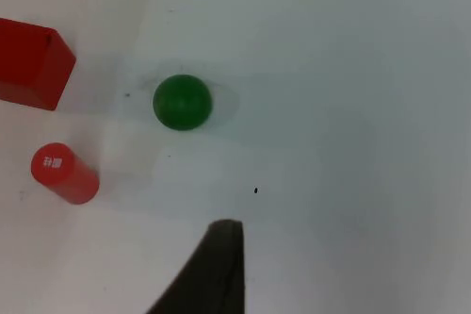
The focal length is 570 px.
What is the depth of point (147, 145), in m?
0.447
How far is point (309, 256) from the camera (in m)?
0.411
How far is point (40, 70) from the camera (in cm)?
42.3
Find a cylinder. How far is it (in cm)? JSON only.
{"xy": [64, 173], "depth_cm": 37.7}
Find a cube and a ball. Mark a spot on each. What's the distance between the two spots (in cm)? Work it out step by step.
Cube: pixel (24, 62), depth ≈ 42.2 cm
Ball: pixel (184, 102), depth ≈ 42.0 cm
Difference in the image plane ≈ 11.9 cm
Depth difference = 42.2 - 42.0 = 0.2 cm
Distance = √(difference in the image plane² + depth difference²) = √(11.9² + 0.2²) = 11.9 cm
